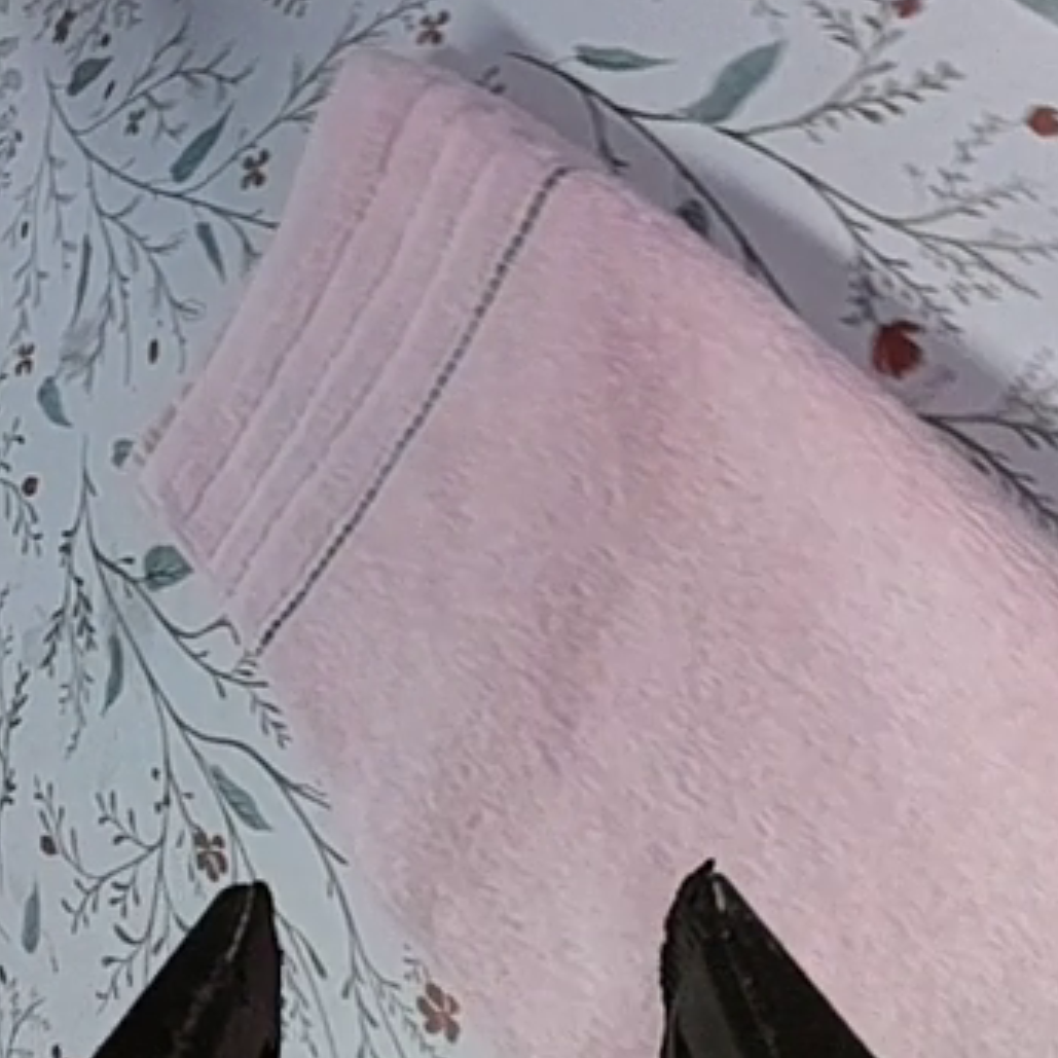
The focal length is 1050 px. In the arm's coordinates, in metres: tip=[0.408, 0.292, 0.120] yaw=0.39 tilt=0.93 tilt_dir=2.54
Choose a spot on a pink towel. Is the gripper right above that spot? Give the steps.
Pink towel: at (621, 596)
Where the gripper would land: (800, 808)
Gap right in the picture ≈ -0.034 m
Gap up in the picture ≈ 0.041 m
Picture right, in the arm's axes = (cos(yaw), sin(yaw)) = (cos(0.39), sin(0.39)) = (0.925, 0.380)
Picture up, in the arm's axes = (-sin(yaw), cos(yaw)) = (-0.380, 0.925)
Move = gap right · picture right + gap up · picture up = -0.034 · (0.925, 0.380) + 0.041 · (-0.380, 0.925) = (-0.047, 0.025) m
New position = tip + move = (0.408, 0.292) + (-0.047, 0.025) = (0.361, 0.317) m
Length of the move = √((-0.047)² + 0.025²) = 0.053 m
Lined up (within 0.02 m)? 0.053 ≥ 0.02, so no
